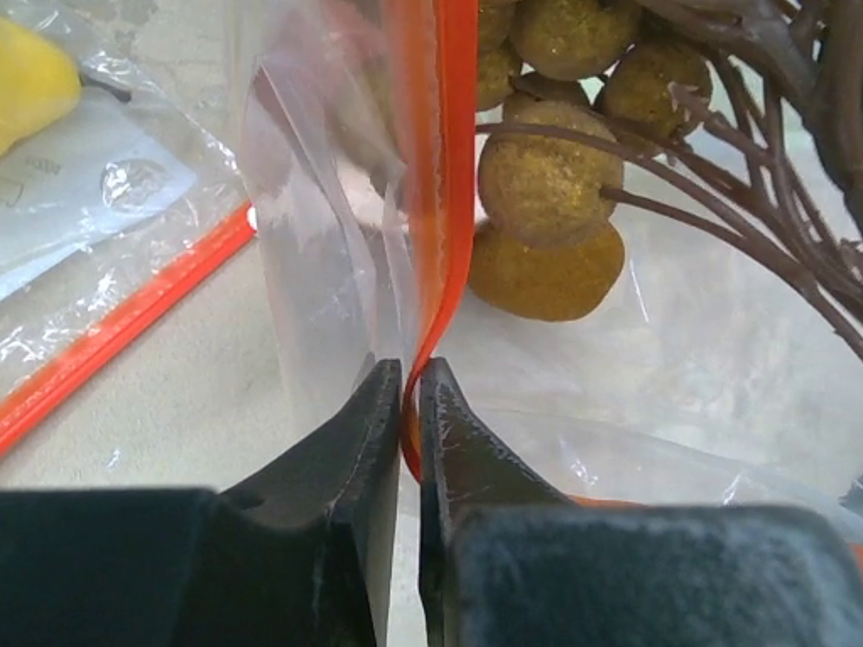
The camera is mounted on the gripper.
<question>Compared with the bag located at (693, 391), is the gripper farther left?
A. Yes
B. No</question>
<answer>A.</answer>
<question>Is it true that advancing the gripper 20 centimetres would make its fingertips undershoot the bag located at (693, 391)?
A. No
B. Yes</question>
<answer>A.</answer>
